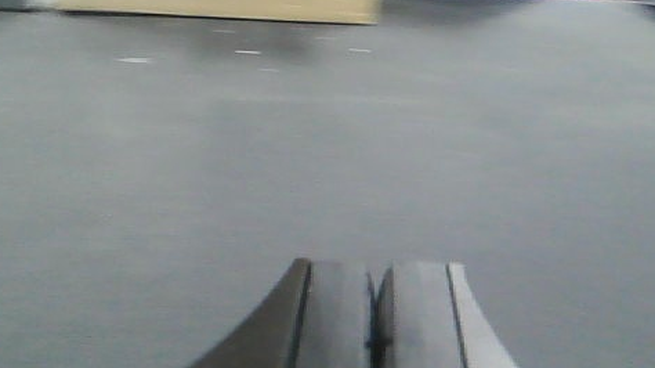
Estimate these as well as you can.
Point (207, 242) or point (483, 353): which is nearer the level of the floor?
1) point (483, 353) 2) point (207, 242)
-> 2)
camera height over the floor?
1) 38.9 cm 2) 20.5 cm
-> 2)
